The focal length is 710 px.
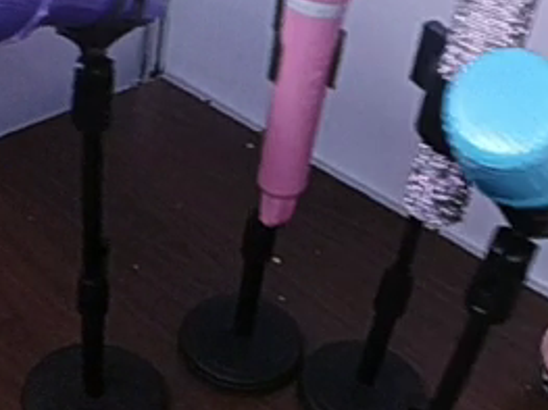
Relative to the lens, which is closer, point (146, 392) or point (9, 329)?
point (146, 392)

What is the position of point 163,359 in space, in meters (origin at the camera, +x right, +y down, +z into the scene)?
(-0.096, 0.131, 0.592)

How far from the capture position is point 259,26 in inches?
35.19

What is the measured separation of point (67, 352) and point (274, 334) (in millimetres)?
178

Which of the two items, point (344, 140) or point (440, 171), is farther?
point (344, 140)

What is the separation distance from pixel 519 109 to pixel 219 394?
444 mm

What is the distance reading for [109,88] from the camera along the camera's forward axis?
1.212ft

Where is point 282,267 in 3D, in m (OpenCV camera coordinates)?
(0.008, 0.063, 0.711)

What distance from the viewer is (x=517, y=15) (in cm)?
32.5

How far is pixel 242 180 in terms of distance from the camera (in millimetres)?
826

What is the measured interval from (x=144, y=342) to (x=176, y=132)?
1.150 feet

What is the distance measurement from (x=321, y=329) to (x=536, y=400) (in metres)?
0.211

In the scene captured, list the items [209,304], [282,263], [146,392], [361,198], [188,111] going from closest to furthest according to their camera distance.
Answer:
[146,392]
[209,304]
[282,263]
[361,198]
[188,111]

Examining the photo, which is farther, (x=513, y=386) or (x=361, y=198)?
(x=361, y=198)

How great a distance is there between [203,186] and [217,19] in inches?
10.52

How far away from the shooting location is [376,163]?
2.822ft

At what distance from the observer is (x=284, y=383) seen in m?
0.586

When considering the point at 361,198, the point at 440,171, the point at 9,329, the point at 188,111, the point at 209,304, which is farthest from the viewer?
the point at 188,111

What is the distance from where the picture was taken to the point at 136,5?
0.345 m

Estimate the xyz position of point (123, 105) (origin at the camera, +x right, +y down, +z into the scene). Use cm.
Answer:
(-19.9, -12.9, 91.4)

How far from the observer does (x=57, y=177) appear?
2.523 ft

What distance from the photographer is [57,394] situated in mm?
523

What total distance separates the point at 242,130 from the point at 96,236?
49.8 cm
